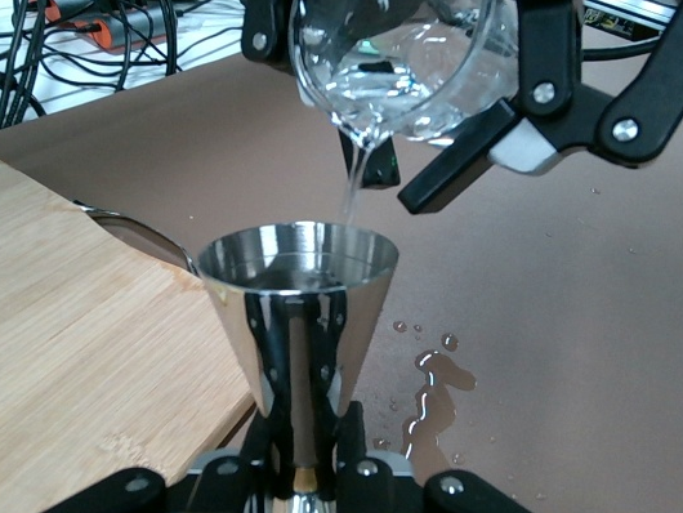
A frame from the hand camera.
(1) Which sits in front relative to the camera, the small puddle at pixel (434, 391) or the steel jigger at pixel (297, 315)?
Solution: steel jigger
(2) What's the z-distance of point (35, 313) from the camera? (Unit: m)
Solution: 0.244
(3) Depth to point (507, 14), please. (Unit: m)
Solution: 0.148
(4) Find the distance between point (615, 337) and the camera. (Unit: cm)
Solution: 33.6
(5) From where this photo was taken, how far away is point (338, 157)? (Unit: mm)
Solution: 439
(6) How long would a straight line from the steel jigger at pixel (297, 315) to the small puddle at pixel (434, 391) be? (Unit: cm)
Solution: 19.7
